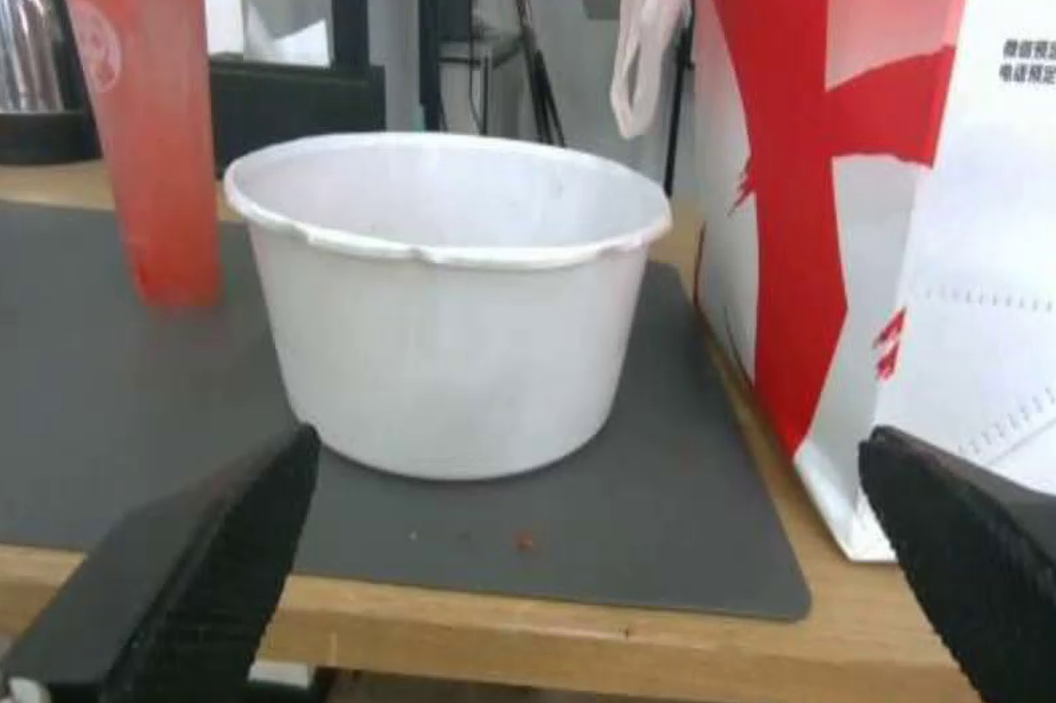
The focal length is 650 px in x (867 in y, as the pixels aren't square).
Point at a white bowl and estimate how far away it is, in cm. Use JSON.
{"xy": [451, 300], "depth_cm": 26.2}
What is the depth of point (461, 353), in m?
0.275
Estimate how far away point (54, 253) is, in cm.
51.0
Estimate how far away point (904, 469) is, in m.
0.107
